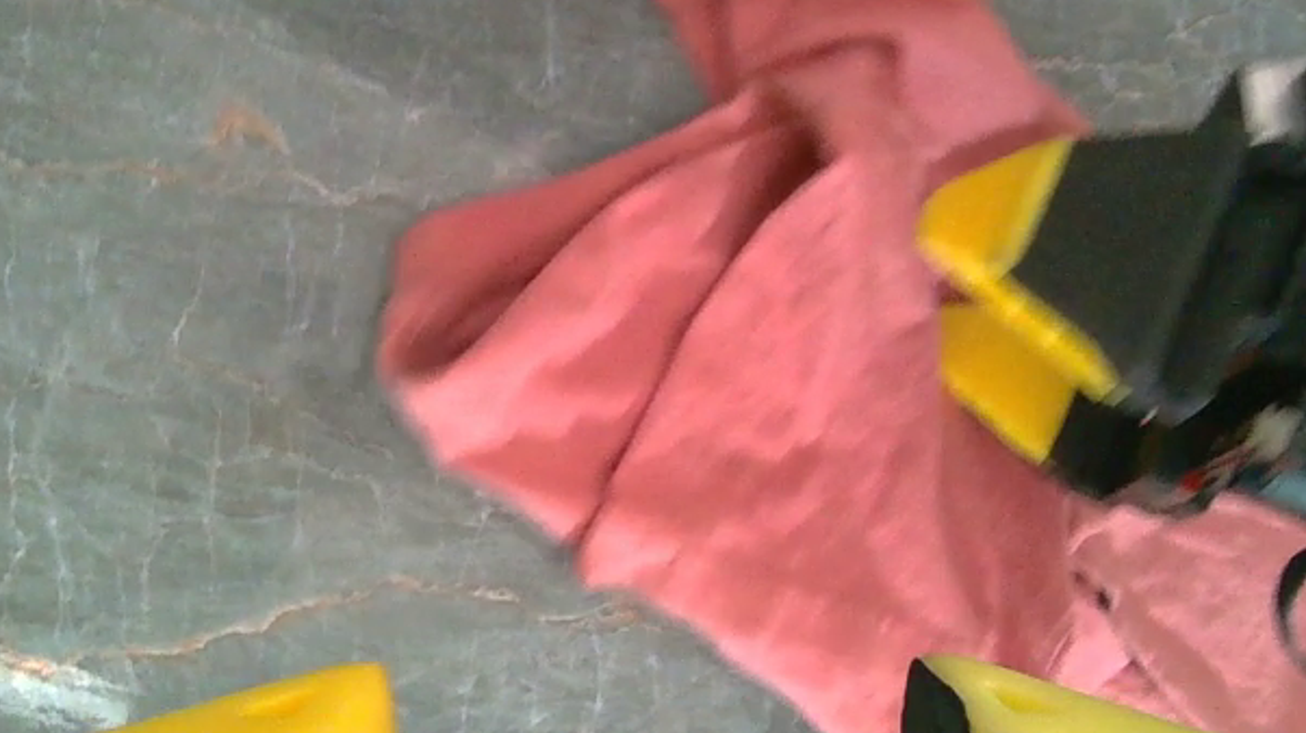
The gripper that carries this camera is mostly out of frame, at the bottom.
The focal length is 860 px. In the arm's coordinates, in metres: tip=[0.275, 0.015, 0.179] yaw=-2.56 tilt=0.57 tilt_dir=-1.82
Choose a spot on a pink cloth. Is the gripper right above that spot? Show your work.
Pink cloth: at (669, 345)
Spot straight below the gripper: (403, 467)
Error right in the image ≈ 0.080 m
Error up in the image ≈ 0.033 m
Image right, in the arm's axes = (cos(yaw), sin(yaw)) = (cos(-2.56), sin(-2.56)) = (-0.836, -0.549)
Image up, in the arm's axes = (-sin(yaw), cos(yaw)) = (0.549, -0.836)
Move = error right × image right + error up × image up = 0.080 × (-0.836, -0.549) + 0.033 × (0.549, -0.836) = (-0.049, -0.072) m
Goal = tip + move = (0.275, 0.015) + (-0.049, -0.072) = (0.226, -0.057) m
Length of the move = √((-0.049)² + (-0.072)²) = 0.087 m
Lined up (within 0.02 m)? 0.087 ≥ 0.02, so no
